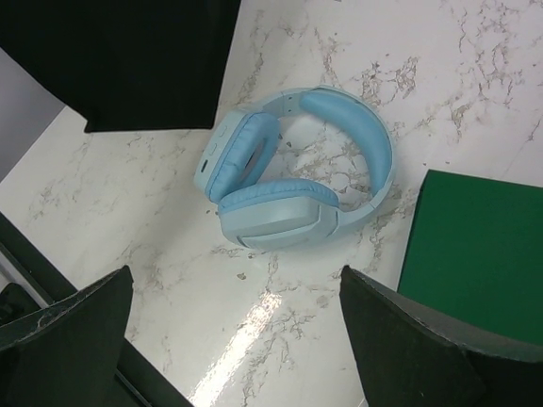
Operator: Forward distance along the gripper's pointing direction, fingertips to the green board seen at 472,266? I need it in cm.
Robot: 8.9cm from the fingertips.
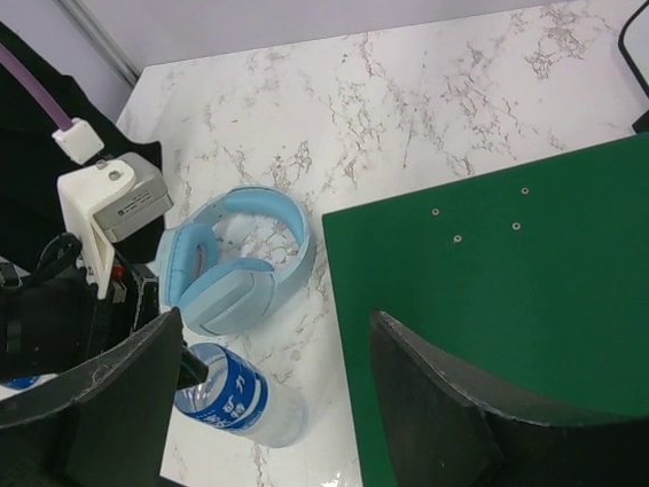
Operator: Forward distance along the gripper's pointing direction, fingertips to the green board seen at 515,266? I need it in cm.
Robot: 18.1cm from the fingertips.
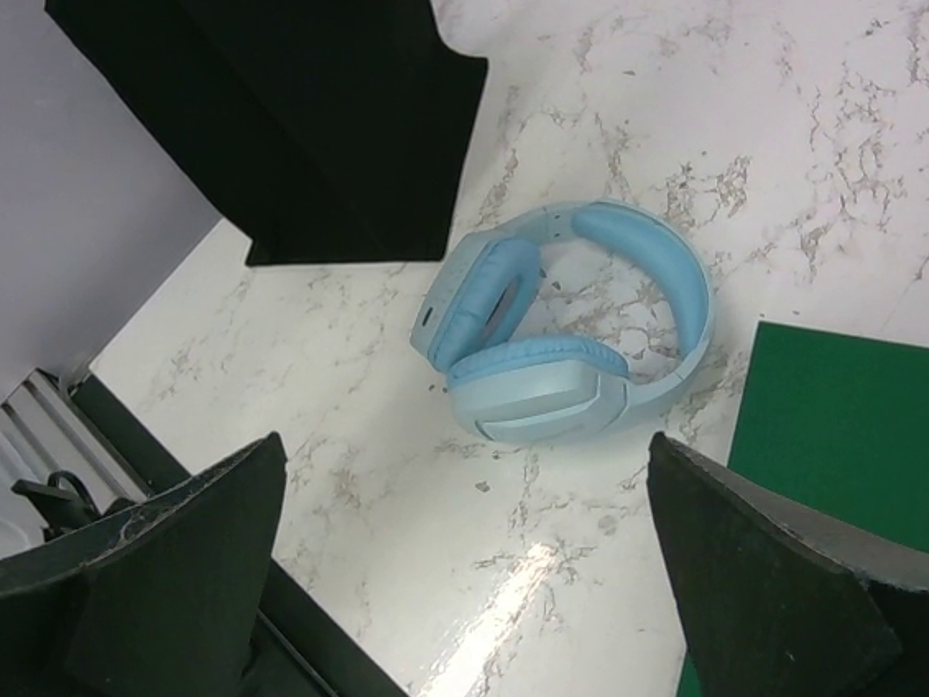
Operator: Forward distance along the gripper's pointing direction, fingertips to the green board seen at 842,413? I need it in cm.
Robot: 12.7cm from the fingertips.
